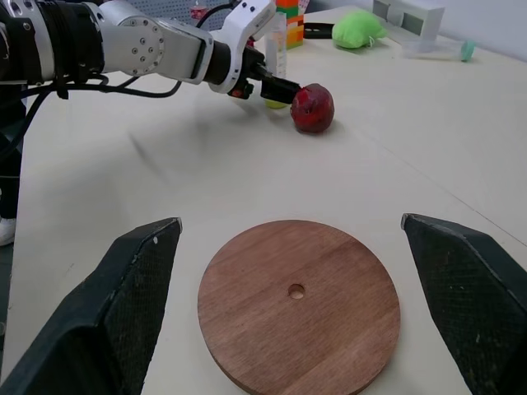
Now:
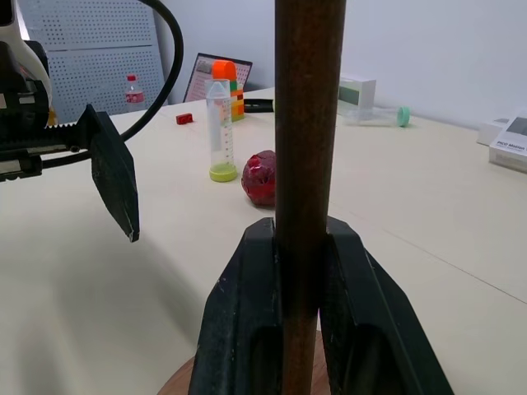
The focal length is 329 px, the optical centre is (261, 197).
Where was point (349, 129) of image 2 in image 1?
[407, 61]
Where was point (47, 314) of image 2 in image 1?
[142, 197]
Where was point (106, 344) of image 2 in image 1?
[182, 219]
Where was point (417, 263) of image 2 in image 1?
[427, 191]
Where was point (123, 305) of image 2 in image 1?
[193, 197]
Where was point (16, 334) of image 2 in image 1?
[124, 207]
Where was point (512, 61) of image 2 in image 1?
out of view
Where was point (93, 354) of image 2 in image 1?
hidden
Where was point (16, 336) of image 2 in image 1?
[125, 208]
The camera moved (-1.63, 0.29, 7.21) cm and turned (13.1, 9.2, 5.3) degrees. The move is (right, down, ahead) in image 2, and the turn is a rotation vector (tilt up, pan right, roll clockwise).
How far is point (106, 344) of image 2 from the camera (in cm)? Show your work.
In image 1: (182, 219)
Lens distortion: small
Corrected for the turn = (182, 219) rotated by (-13.1, -9.2, -5.3) degrees = (124, 311)
Shift in y = 311 - 344 = -33 px
Pixels from centre = 311 - 197 = 114 px
Depth = (focal length * move down - pixels from centre * move ahead) / shift = (329 * 0.29 - 114 * 7.21) / (-33) = (95.41 - 821.94) / (-33) = -726.53 / (-33) = 22.0 cm
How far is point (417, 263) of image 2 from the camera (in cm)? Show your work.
In image 1: (427, 191)
Lens distortion: small
Corrected for the turn = (427, 191) rotated by (-13.1, -9.2, -5.3) degrees = (369, 253)
Shift in x = 369 - 417 = -48 px
Pixels from centre = 369 - 261 = 108 px
Depth = (focal length * move right - pixels from centre * move ahead) / shift = (329 * (-1.63) - 108 * 7.21) / (-48) = (-536.27 - 778.68) / (-48) = -1314.95 / (-48) = 27.4 cm
